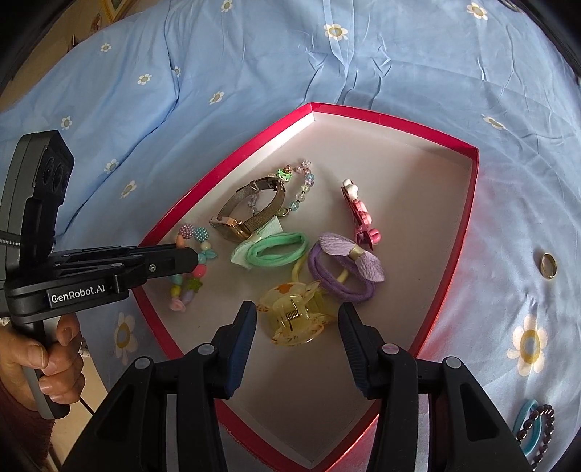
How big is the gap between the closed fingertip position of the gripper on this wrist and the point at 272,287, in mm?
27

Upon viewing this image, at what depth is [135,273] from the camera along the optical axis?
0.344 feet

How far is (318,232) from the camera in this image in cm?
16.3

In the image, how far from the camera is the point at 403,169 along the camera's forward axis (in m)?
0.18

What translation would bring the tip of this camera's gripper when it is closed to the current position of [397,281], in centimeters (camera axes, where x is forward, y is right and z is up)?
(0.0, 6.3, 1.6)

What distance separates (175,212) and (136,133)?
0.55 m

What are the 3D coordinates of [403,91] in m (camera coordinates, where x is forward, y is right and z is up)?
(0.264, 0.176, 0.255)

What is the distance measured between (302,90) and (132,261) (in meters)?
0.41

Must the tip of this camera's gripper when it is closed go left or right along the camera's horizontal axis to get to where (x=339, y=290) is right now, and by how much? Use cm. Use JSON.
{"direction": "right", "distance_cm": 2.5}

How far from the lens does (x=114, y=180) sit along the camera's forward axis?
0.40m

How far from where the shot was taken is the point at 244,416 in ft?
0.34

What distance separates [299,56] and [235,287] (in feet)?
1.50

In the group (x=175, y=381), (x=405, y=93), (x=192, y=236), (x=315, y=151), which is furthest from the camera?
(x=405, y=93)

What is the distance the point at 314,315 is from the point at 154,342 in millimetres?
133

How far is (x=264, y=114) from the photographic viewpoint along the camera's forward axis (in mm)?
337

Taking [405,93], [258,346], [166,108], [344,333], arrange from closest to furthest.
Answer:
1. [344,333]
2. [258,346]
3. [405,93]
4. [166,108]

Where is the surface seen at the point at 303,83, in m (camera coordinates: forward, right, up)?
(0.346, 0.016, 0.321)

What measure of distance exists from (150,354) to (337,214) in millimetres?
187

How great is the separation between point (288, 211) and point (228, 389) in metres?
0.14

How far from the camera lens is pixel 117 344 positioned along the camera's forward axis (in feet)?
0.48

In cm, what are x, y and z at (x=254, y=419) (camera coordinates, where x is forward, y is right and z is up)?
(10.0, -2.4, -10.0)

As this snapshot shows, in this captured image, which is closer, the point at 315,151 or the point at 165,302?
the point at 165,302

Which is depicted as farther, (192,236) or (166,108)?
(166,108)

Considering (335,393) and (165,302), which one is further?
(165,302)

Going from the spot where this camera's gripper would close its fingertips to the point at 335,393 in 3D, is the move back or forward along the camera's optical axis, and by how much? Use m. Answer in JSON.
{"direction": "back", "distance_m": 0.028}

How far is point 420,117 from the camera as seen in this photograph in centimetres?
21.4

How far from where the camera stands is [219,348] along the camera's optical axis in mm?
78
